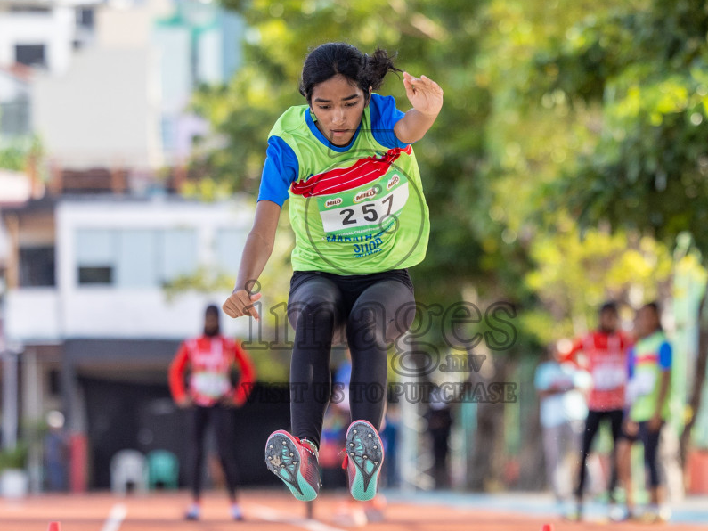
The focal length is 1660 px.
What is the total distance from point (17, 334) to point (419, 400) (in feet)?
45.7

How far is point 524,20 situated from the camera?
22375mm

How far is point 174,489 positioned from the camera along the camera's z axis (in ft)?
133

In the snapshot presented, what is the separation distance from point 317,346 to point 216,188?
83.4 ft

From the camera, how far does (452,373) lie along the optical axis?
40404 mm

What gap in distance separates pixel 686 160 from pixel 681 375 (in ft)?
66.2

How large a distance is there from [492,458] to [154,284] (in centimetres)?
1463

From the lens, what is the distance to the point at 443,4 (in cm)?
2676

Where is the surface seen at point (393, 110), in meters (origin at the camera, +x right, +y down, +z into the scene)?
(0.15, -0.60, 6.41)

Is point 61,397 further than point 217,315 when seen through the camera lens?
Yes

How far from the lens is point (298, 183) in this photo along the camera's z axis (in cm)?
640

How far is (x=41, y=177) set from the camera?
45.2 metres

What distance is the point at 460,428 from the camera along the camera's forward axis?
45271 millimetres

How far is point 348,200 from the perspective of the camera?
6.40m

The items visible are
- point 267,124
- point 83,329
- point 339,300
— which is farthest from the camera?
point 83,329

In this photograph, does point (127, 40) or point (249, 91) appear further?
point (127, 40)

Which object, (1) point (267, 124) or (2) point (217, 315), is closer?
(2) point (217, 315)

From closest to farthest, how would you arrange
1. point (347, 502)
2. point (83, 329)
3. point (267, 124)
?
point (347, 502)
point (267, 124)
point (83, 329)

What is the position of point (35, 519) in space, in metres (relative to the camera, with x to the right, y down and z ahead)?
(-3.17, 2.53, 16.55)

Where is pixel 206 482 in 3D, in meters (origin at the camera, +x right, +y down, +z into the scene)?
(-3.41, 5.01, 38.40)

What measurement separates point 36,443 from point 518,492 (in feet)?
40.0

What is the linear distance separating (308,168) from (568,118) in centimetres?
1587

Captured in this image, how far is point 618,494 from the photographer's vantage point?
52.0 ft
